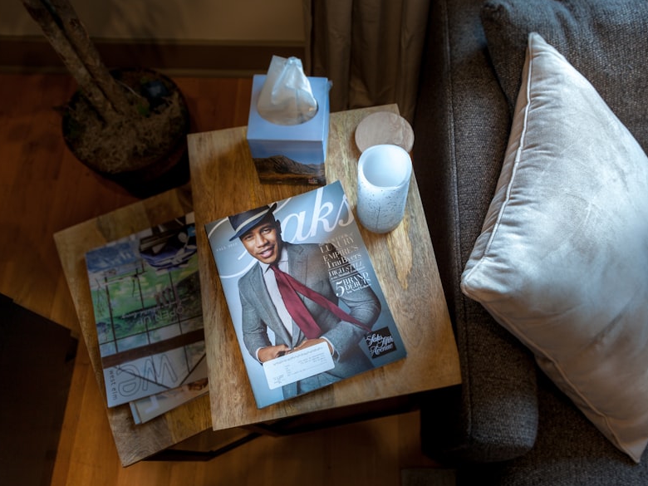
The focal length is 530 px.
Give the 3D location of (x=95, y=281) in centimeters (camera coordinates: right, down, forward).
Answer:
(-48, 8, 113)

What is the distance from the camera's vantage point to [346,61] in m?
1.30

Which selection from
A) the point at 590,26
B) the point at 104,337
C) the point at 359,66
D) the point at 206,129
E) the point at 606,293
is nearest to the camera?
the point at 606,293

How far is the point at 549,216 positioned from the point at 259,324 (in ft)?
1.52

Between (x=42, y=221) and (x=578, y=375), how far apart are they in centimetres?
144

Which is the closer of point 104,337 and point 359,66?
point 104,337

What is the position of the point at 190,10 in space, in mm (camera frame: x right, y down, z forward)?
(-366, -642, 1487)

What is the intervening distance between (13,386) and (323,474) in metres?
0.71

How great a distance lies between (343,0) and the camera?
111 centimetres

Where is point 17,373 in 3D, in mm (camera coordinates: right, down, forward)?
(-648, 277, 1158)

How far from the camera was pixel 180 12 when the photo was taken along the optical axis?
150cm

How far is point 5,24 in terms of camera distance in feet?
5.22

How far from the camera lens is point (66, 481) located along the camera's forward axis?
1.31m

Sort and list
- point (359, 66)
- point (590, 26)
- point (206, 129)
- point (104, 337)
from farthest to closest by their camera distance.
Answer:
point (206, 129) > point (359, 66) > point (104, 337) > point (590, 26)

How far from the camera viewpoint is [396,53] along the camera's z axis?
4.27 ft

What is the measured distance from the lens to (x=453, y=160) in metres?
0.91

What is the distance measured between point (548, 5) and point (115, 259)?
3.21 feet

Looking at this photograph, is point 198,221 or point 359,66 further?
point 359,66

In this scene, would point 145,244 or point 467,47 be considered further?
point 145,244

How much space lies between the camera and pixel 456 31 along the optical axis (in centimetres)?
100

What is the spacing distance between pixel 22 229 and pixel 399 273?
1.19 meters

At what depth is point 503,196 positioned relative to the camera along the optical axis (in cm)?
80

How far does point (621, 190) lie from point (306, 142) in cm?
49
